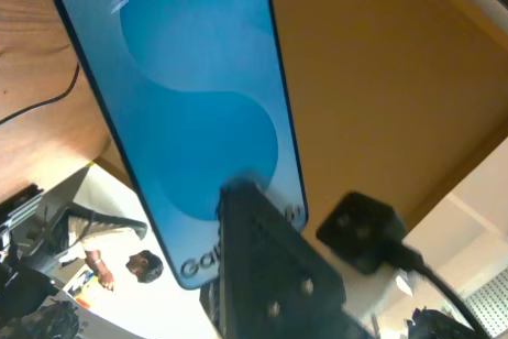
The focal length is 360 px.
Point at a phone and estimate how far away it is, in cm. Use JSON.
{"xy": [179, 56], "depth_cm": 13.7}
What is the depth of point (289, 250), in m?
0.172
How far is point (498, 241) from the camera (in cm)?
209.5
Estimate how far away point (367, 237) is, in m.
0.221
